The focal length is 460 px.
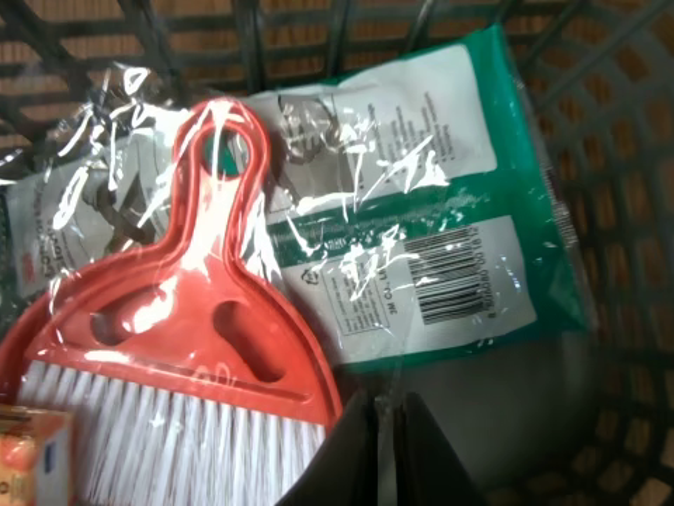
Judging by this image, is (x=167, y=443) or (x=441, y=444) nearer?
(x=441, y=444)

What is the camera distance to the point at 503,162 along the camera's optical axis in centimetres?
19.9

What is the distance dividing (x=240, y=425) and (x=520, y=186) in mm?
163

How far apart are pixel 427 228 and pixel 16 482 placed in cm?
18.3

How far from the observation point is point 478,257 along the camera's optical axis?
19.7cm

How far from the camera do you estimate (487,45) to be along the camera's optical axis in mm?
199

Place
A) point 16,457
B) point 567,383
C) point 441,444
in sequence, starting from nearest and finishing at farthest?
1. point 441,444
2. point 16,457
3. point 567,383

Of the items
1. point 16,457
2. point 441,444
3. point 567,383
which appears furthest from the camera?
point 567,383

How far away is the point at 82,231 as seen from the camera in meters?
0.217

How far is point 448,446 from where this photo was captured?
6.8 cm

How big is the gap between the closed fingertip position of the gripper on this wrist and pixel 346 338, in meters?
0.108

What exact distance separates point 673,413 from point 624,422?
2.9cm

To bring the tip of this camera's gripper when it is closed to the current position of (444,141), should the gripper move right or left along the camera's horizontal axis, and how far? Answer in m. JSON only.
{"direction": "right", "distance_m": 0.039}

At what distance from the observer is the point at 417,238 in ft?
0.654

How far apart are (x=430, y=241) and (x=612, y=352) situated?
0.448 ft

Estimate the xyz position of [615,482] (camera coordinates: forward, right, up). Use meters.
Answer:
(0.214, 0.141, -0.116)

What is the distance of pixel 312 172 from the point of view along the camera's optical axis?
0.681ft

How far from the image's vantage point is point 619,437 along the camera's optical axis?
228 millimetres

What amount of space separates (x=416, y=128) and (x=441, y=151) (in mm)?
15

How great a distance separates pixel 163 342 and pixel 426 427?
6.44 inches

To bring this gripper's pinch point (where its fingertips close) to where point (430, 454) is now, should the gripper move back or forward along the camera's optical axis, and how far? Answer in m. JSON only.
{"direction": "back", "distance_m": 0.030}

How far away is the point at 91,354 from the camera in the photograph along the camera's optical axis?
210 mm

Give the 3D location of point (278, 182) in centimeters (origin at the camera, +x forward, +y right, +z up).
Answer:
(21.1, -2.6, 3.2)

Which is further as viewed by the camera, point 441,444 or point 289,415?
point 289,415

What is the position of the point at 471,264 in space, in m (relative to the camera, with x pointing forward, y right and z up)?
(0.197, 0.060, -0.005)

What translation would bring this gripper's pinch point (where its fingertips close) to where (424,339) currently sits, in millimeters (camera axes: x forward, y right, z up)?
(104, 29, -4)
